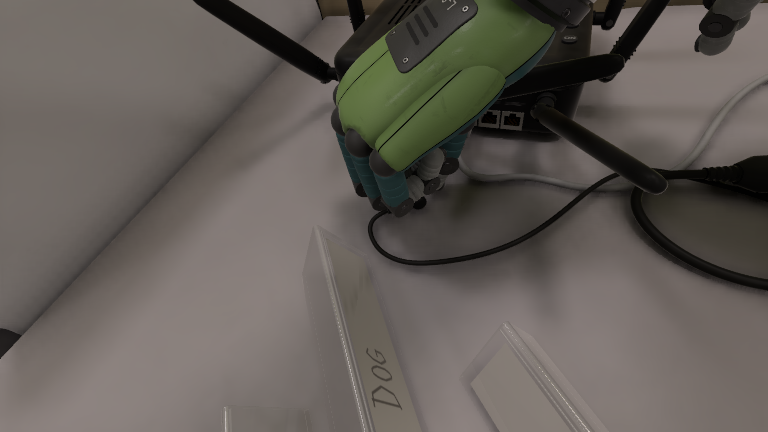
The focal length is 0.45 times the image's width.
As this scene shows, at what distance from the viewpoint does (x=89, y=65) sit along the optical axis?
26.1 cm

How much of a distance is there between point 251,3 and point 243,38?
1.66 inches

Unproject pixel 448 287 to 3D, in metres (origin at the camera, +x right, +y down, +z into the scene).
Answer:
(0.040, 0.044, 0.220)

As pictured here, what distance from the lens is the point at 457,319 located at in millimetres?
206

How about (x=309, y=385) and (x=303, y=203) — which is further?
(x=303, y=203)

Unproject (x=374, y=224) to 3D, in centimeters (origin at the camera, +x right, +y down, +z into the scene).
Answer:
(-0.7, 0.6, 26.1)

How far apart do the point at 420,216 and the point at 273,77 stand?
0.296 meters

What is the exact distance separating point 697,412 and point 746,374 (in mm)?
33

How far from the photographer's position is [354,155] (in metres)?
0.180

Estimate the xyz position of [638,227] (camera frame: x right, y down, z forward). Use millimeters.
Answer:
(162, 7, 227)

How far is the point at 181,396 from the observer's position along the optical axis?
0.659 feet

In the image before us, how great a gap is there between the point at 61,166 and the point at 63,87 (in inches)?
2.17

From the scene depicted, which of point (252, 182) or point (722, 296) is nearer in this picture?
point (722, 296)

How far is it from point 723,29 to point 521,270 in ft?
0.518

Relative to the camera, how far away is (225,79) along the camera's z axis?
15.03 inches

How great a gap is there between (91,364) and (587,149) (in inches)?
12.17

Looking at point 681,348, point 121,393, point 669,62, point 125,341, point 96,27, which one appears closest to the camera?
point 681,348

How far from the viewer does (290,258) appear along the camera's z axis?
25.3 cm

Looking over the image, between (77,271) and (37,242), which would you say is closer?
(37,242)

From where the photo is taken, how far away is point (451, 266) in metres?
0.229

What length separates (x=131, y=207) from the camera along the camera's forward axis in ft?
1.004

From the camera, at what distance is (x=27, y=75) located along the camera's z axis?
0.229 m

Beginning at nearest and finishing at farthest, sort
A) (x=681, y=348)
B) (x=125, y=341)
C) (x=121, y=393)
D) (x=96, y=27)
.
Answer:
(x=681, y=348) < (x=121, y=393) < (x=125, y=341) < (x=96, y=27)
